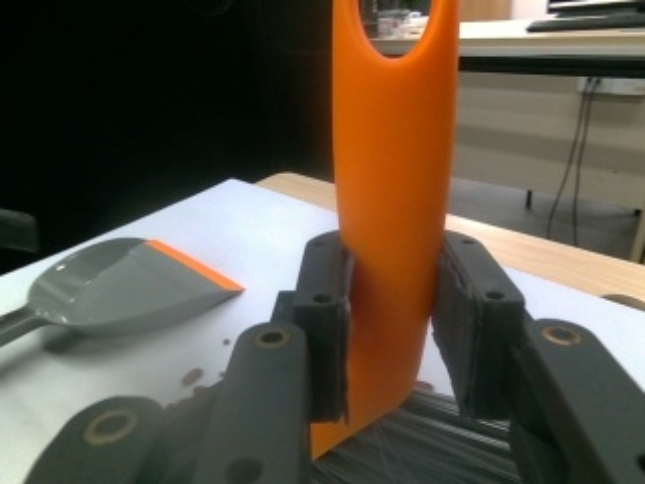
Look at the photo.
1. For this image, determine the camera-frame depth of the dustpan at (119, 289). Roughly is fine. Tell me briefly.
Roughly 18 in.
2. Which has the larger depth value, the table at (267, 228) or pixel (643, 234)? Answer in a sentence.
The more distant is pixel (643, 234).
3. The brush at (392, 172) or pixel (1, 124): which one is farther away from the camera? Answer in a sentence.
Pixel (1, 124) is more distant.
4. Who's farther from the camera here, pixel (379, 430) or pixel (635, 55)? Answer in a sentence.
My answer is pixel (635, 55).
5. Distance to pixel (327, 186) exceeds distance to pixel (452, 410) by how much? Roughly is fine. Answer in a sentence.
Pixel (327, 186) is farther by 15 in.
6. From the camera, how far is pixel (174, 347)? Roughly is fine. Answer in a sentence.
Its depth is about 15 in.
